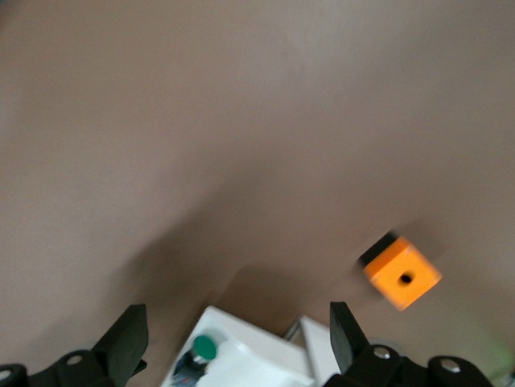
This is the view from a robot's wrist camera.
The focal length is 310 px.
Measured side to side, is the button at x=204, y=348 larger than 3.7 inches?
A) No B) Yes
A
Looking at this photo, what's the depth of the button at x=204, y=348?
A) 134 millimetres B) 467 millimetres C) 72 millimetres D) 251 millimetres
B
